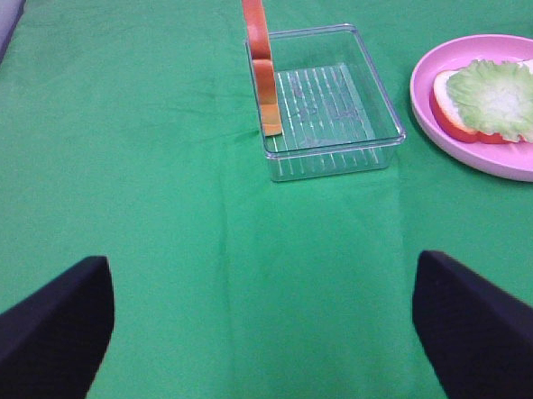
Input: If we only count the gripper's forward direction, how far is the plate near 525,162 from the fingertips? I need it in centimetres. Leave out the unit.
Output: 30.8
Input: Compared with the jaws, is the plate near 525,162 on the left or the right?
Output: right
